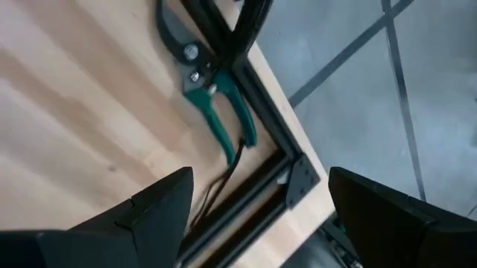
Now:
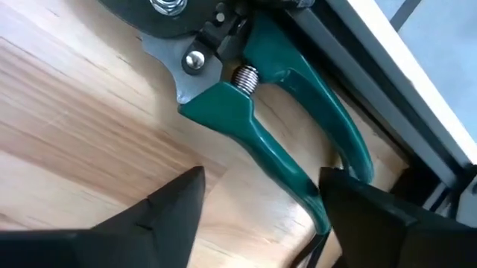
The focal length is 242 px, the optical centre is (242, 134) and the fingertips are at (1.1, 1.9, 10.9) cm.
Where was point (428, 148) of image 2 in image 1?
[284, 141]
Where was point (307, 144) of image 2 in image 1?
[232, 124]
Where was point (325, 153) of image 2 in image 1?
[239, 131]
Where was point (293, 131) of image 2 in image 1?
[226, 116]
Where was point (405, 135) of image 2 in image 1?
[273, 130]
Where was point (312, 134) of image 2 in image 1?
[234, 120]
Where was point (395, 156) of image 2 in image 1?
[272, 142]
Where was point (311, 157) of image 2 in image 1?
[233, 131]
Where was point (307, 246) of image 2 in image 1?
[225, 174]
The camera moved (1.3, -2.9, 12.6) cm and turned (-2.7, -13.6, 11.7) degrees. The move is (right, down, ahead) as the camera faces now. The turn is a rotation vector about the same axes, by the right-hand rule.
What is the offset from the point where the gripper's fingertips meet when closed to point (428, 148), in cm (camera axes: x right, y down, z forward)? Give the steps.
Same point in image 1: (284, 141)
Lens distortion: small
Without the rotation = (284, 141) rotated by (2.7, 13.6, -11.7) degrees = (346, 114)
Disparity in x = 346 − 428 = -82 px
Pixels from centre = 346 − 242 = 104 px
Depth = (focal length × move right − pixels from centre × move ahead) / disparity = (242 × 1.3 − 104 × 12.6) / (-82) = (314.6 − 1310.4) / (-82) = -995.8 / (-82) = 12.1 cm
Right of the camera ≈ 9.5 cm
Down from the camera ≈ 0.7 cm
From the fingertips = (right, down, depth) − fingertips = (9.5, 0.7, 12.1) − (1.1, 1.9, 10.9) = (8.4, -1.2, 1.2) cm
Between the fingers? no
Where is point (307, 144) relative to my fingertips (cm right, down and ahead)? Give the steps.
Same point in image 1: (232, 124)
Lens distortion: small
Without the rotation = (232, 124) rotated by (2.7, 13.6, -11.7) degrees = (287, 109)
Disparity in y = 109 − 144 = -35 px
Pixels from centre = 109 − 134 = -25 px
Depth = (focal length × move down − pixels from centre × move ahead) / disparity = (242 × (-2.9) − (-25) × 12.6) / (-35) = (-701.8 − (-315)) / (-35) = -386.8 / (-35) = 11.1 cm
Right of the camera = (x − centre x) × depth / focal length = (307 − 242) × 11.1 / 242 = 3.0 cm
Down from the camera = (y − centre y) × depth / focal length = (144 − 134) × 11.1 / 242 = 0.5 cm
From the fingertips = (right, down, depth) − fingertips = (3.0, 0.5, 11.1) − (1.1, 1.9, 10.9) = (1.9, -1.4, 0.2) cm
Between the fingers? maybe
